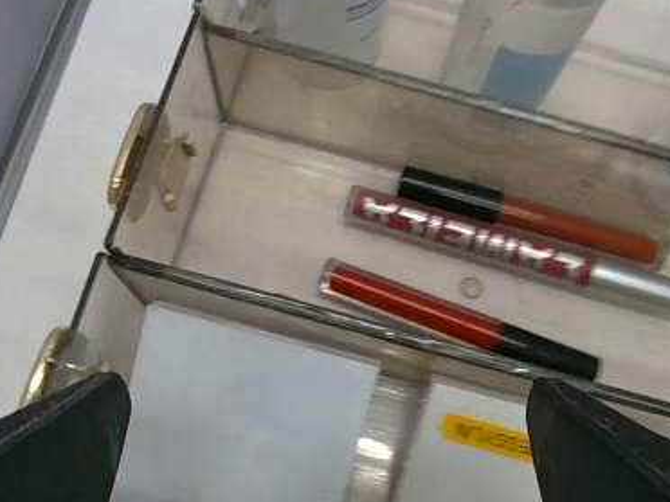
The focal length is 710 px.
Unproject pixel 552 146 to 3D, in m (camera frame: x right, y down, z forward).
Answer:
(0.071, -0.034, 0.232)

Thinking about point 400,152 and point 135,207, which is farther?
point 400,152

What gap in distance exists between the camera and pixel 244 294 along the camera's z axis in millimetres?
202

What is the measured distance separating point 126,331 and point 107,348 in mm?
12

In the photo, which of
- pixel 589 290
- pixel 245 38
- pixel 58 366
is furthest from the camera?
pixel 589 290

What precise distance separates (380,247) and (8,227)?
141mm

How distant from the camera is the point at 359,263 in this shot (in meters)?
0.264

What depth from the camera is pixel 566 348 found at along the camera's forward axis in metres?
0.246

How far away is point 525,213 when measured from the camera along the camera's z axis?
0.260 meters

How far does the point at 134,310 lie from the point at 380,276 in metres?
0.086

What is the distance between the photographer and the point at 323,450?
8.37 inches

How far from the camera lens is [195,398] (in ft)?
0.705

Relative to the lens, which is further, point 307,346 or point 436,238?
point 436,238

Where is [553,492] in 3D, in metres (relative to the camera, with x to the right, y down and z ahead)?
(0.042, 0.046, 0.129)

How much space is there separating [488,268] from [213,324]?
0.357 ft

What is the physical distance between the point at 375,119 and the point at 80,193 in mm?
116

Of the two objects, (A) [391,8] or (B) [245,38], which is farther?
(A) [391,8]

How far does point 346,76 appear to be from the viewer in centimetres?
22.9

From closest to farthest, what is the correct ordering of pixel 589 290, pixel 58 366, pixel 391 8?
pixel 58 366 → pixel 589 290 → pixel 391 8

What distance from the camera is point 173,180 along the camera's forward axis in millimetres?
234

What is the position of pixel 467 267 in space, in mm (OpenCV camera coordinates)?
(50, 6, 265)

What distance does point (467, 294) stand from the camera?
0.262m

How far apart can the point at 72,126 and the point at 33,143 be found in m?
0.018
